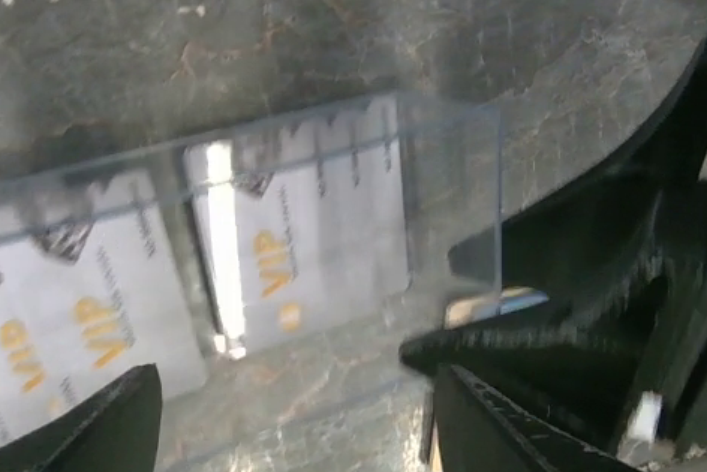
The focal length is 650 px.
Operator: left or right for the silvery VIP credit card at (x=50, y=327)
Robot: left
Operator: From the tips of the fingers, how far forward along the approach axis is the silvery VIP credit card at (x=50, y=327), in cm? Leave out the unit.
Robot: 5.2
